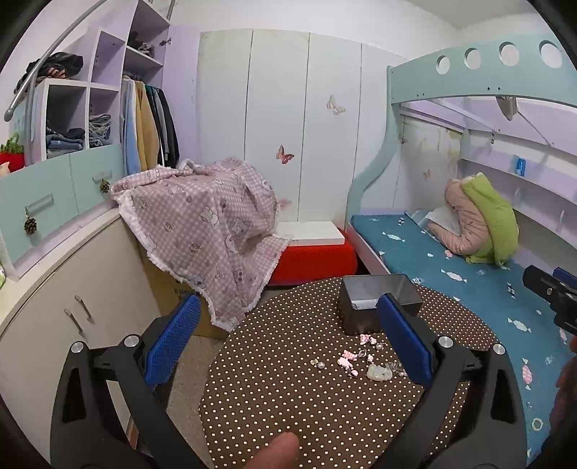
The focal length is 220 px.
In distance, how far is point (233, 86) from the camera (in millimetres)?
1214

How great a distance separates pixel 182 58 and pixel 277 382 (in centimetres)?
170.5

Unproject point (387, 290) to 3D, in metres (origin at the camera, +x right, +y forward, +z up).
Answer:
(0.180, 0.366, -0.106)

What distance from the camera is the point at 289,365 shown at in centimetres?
29.6

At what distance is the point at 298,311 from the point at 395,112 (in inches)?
63.21

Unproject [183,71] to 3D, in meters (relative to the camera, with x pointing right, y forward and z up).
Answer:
(-0.700, 1.048, 1.064)

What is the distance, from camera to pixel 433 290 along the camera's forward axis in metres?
0.446

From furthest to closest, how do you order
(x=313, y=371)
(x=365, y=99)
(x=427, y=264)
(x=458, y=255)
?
1. (x=365, y=99)
2. (x=458, y=255)
3. (x=427, y=264)
4. (x=313, y=371)

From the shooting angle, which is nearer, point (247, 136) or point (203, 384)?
point (203, 384)

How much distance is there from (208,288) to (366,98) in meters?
1.576

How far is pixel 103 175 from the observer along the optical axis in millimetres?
671

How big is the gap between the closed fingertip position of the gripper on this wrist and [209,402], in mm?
244

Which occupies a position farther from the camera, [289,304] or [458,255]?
[458,255]

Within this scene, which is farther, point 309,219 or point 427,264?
point 309,219

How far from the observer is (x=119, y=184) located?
2.487 ft

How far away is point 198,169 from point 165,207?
0.463m

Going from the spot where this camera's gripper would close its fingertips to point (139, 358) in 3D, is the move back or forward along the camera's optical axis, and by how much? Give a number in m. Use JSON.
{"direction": "back", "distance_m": 0.074}

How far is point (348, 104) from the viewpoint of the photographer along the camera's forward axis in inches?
52.53

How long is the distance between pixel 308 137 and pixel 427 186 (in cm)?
112.1

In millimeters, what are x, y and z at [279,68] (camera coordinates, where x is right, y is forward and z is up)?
(-62, 1194, 1101)

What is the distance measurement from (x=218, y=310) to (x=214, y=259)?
230mm

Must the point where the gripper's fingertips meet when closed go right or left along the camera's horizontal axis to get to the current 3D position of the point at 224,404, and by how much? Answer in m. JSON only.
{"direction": "left", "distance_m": 0.087}

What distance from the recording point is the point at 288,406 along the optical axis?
230 mm

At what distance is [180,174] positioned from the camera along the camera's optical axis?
99.9 centimetres

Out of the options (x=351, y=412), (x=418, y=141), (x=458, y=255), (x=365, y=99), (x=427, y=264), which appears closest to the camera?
(x=351, y=412)

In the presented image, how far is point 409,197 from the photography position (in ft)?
5.434

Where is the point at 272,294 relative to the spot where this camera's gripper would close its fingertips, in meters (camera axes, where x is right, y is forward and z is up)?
(-0.109, 1.312, -0.383)
